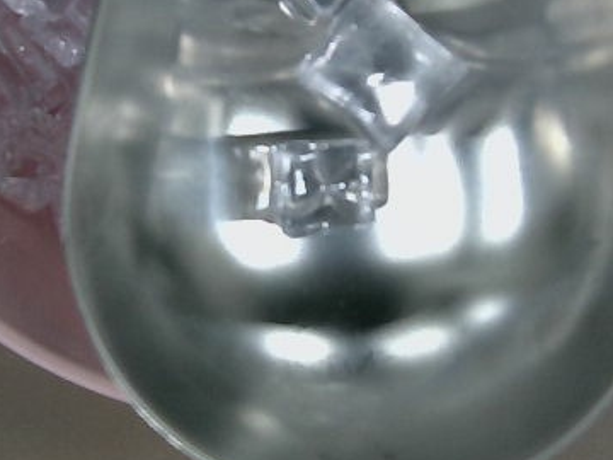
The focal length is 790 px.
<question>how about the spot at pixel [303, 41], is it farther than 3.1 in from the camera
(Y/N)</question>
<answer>Y</answer>
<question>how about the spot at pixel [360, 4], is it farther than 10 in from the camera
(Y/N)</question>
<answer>N</answer>
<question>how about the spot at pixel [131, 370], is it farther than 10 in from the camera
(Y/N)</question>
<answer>N</answer>
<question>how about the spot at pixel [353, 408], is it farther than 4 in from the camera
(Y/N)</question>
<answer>Y</answer>
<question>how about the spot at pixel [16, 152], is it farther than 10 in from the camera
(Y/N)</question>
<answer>N</answer>
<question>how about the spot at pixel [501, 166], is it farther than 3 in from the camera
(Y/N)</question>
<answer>Y</answer>
